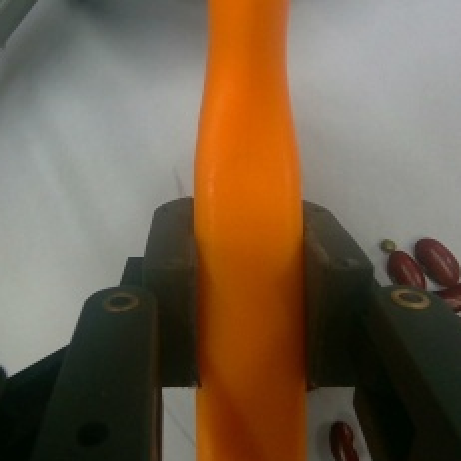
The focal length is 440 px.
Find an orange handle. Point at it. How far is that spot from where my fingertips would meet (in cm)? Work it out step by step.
Where the fingertips would meet: at (241, 264), depth ≈ 11.2 cm
Orange handle: at (250, 234), depth ≈ 7.1 cm
Forward = object depth − fingertip depth = 7.1 − 11.2 = -4.1 cm
Right of the fingertips ≈ -0.2 cm
Down from the fingertips ≈ -0.7 cm
Total distance = √(forward² + right² + down²) = √((-4.1)² + (-0.2)² + (-0.7)²) = 4.2 cm
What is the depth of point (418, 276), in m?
0.135
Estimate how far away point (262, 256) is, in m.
0.071
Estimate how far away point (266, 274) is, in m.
0.071
